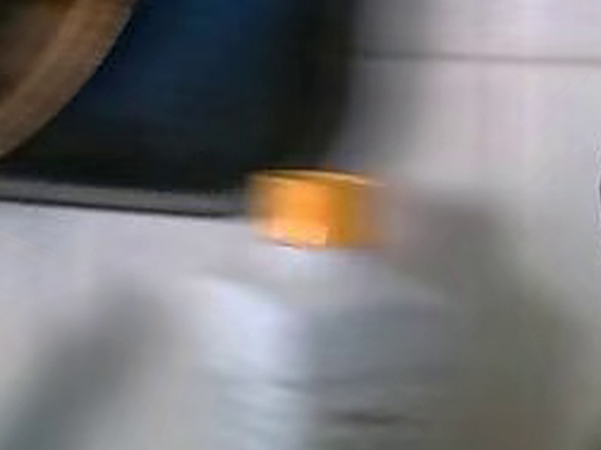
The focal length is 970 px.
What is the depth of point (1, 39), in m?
0.347
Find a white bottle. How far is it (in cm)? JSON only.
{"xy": [324, 345], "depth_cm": 31.4}
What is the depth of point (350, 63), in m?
0.383
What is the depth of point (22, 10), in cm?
34.4
